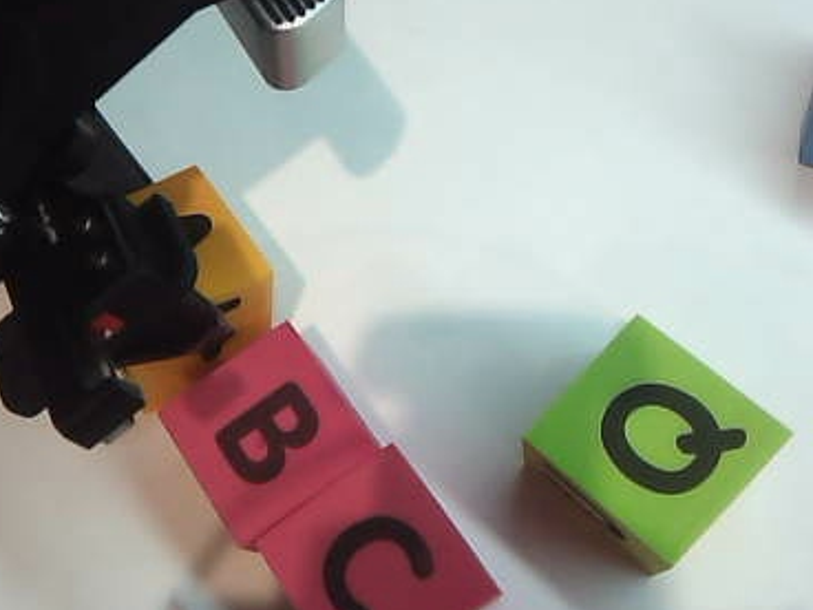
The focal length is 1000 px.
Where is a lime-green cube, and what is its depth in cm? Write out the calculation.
Position in the image: (655, 443)
Endpoints: (592, 509), (714, 371)
Apparent size = √((714 − 592)² + (509 − 371)²) = 184 px
Real size ≈ 5.1 cm
Depth = focal length × real size / apparent size = 1000 × 5.1 / 184 = 27.7 cm
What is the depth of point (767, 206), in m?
0.342
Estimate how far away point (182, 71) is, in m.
0.409
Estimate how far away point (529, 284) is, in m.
0.351
